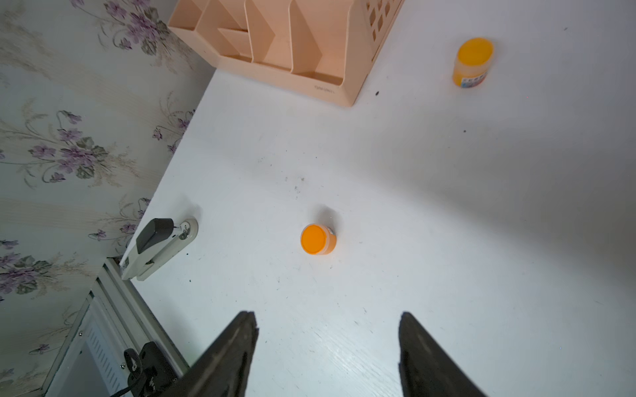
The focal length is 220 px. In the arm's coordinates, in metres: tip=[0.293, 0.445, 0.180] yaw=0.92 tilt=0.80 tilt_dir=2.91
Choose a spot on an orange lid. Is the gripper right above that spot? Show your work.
Orange lid: pixel (314, 236)
Spot straight below the gripper: (381, 285)
Offset right in the picture ≈ -0.065 m
Offset up in the picture ≈ 0.049 m
Picture right, in the arm's axes = (cos(yaw), sin(yaw)) = (cos(0.92), sin(0.92)) = (0.606, 0.796)
Picture up, in the arm's axes = (-sin(yaw), cos(yaw)) = (-0.796, 0.606)
Move = offset right × picture right + offset up × picture up = -0.065 × (0.606, 0.796) + 0.049 × (-0.796, 0.606) = (-0.078, -0.022) m
Target = tip + move = (0.293, 0.445) + (-0.078, -0.022) = (0.215, 0.423) m
Distance to move = √((-0.078)² + (-0.022)²) = 0.081 m
Lined up (within 0.02 m)? 0.081 ≥ 0.02, so no
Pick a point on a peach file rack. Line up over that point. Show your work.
Peach file rack: pixel (305, 46)
Spot straight below the gripper: (381, 285)
Offset right in the picture ≈ -0.075 m
Offset up in the picture ≈ 0.286 m
Picture right, in the arm's axes = (cos(yaw), sin(yaw)) = (cos(0.92), sin(0.92)) = (0.606, 0.796)
Picture up, in the arm's axes = (-sin(yaw), cos(yaw)) = (-0.796, 0.606)
Move = offset right × picture right + offset up × picture up = -0.075 × (0.606, 0.796) + 0.286 × (-0.796, 0.606) = (-0.273, 0.114) m
Target = tip + move = (0.293, 0.445) + (-0.273, 0.114) = (0.020, 0.559) m
Distance to move = √((-0.273)² + 0.114²) = 0.296 m
Lined up to begin with (within 0.02 m)? 0.296 ≥ 0.02, so no
